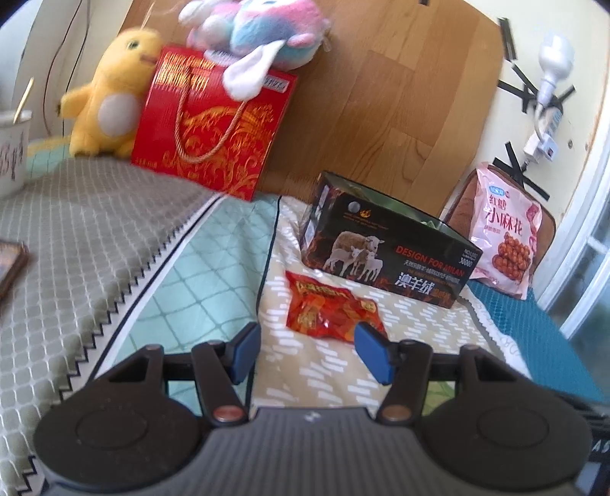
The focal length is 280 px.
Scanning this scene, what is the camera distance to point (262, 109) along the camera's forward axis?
0.342m

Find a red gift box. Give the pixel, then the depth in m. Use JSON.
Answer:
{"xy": [213, 126], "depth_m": 0.344}

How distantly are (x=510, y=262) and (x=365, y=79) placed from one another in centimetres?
43.1

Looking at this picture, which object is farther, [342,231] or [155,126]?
[155,126]

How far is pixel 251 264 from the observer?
24.5cm

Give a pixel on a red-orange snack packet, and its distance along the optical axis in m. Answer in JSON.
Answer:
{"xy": [328, 311], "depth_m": 0.216}

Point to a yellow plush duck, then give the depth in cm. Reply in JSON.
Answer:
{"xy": [112, 93], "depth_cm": 27.8}

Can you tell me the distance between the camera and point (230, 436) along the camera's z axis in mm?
52

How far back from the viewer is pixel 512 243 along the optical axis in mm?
450

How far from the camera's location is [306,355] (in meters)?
0.178

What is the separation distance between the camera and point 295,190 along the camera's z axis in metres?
0.502

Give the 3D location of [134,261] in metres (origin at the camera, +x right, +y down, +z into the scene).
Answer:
(-0.126, -0.001, 0.173)

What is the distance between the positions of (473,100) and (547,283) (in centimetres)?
55.4

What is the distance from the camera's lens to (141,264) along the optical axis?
0.176 meters

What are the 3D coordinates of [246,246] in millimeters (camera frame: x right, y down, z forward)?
(-62, -15, 265)

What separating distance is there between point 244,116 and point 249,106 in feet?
0.053

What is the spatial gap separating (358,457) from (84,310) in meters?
0.158

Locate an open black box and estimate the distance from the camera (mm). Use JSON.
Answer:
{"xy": [385, 243], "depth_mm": 279}

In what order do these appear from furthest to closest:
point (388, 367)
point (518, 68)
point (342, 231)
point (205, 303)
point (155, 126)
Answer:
point (518, 68), point (155, 126), point (342, 231), point (205, 303), point (388, 367)

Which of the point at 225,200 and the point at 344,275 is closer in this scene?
the point at 344,275

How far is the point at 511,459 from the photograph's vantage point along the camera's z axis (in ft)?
0.120
